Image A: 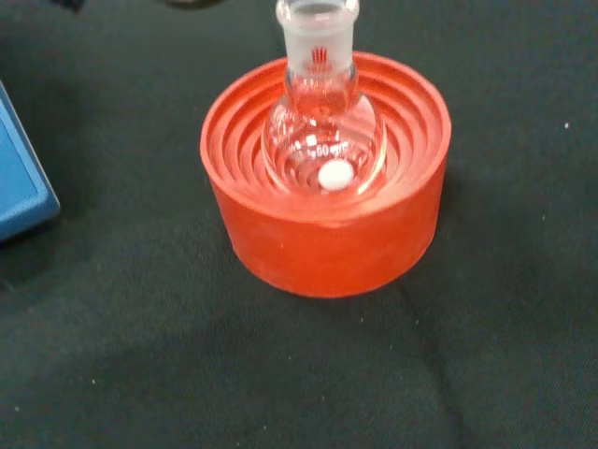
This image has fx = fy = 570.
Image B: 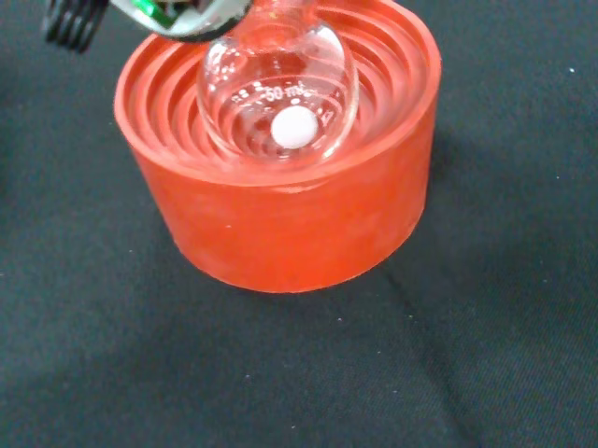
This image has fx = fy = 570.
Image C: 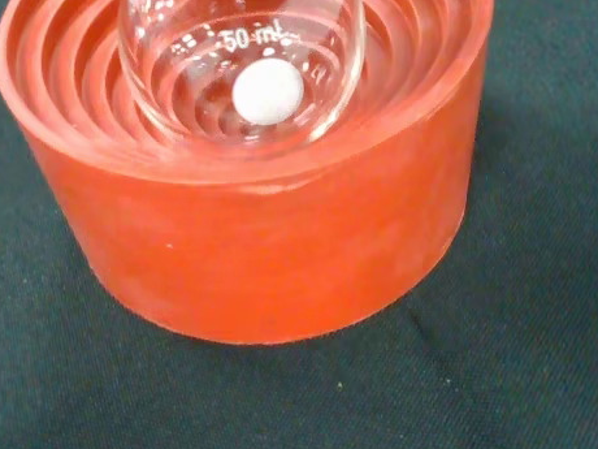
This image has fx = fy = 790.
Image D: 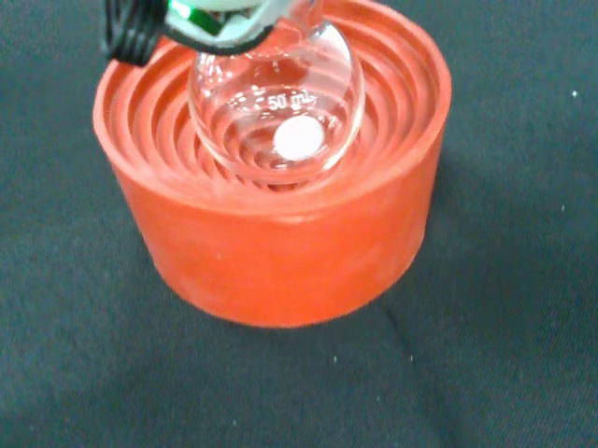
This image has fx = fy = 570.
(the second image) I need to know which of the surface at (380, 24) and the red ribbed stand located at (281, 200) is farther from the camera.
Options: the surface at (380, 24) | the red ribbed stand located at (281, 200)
the surface at (380, 24)
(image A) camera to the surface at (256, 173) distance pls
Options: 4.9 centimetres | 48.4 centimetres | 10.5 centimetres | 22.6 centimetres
22.6 centimetres
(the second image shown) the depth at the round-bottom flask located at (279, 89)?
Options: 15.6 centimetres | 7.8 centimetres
15.6 centimetres
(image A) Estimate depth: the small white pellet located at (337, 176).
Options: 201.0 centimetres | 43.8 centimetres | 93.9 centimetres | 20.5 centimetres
20.5 centimetres
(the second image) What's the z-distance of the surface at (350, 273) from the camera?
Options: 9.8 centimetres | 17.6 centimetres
17.6 centimetres
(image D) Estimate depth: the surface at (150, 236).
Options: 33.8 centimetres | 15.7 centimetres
15.7 centimetres
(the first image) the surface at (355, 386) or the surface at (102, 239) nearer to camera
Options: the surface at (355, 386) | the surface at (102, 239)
the surface at (355, 386)
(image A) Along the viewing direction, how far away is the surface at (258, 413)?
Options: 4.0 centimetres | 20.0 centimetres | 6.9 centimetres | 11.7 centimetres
20.0 centimetres
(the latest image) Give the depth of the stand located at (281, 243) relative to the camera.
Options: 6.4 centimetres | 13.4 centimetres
13.4 centimetres
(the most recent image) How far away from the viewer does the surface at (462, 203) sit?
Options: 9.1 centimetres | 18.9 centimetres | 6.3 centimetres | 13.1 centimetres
18.9 centimetres
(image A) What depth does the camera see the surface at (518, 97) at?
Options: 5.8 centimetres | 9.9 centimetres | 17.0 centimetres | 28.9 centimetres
28.9 centimetres
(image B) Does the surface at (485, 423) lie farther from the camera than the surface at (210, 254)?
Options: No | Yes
No
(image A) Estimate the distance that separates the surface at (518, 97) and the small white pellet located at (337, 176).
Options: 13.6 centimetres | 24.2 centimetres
13.6 centimetres
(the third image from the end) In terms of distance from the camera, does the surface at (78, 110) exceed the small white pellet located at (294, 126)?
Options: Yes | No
Yes
